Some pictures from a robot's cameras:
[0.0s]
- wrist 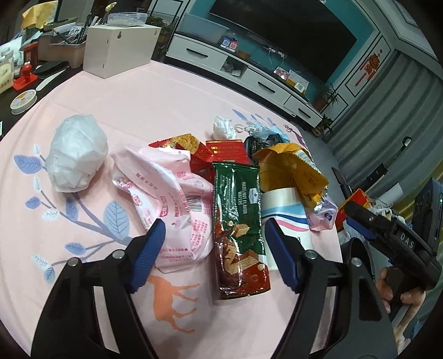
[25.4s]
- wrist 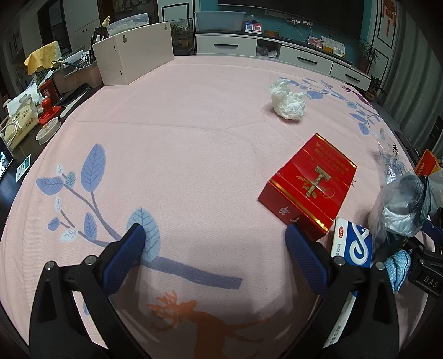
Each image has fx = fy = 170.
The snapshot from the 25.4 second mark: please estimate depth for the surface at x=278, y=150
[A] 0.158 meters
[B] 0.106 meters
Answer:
[A]
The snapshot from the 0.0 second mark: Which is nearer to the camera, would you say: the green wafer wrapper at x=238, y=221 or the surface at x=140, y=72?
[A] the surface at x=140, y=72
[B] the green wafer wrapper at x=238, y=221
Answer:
[B]
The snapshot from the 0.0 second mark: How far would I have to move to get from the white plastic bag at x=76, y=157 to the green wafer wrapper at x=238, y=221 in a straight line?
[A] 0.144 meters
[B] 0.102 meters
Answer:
[A]
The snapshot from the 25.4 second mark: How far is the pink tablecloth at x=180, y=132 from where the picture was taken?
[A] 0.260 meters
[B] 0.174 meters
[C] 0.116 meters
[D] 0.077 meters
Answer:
[B]
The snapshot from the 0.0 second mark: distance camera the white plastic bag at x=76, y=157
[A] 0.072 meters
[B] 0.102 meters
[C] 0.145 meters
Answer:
[B]
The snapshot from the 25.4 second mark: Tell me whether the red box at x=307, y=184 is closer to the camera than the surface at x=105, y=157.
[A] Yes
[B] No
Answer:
[A]
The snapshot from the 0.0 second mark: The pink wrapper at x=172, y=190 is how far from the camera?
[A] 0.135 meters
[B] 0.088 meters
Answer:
[A]
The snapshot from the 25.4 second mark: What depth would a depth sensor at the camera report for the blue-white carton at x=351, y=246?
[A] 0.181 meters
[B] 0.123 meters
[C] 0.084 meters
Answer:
[C]
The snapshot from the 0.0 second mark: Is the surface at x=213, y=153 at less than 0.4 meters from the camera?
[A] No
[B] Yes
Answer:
[B]
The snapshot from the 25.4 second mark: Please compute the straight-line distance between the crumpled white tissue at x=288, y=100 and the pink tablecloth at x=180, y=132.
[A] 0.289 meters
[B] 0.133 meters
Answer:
[B]
